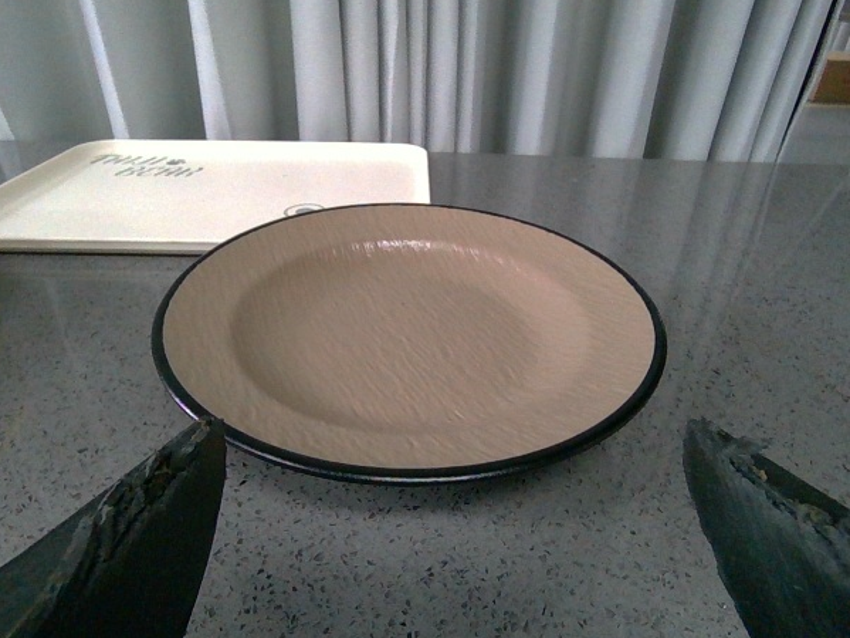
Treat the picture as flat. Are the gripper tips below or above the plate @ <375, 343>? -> below
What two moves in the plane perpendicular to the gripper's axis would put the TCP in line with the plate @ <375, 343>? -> 1.9 centimetres to the left; 8.9 centimetres down
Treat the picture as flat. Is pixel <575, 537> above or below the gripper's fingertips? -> below
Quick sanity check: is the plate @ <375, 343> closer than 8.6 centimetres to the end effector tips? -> no
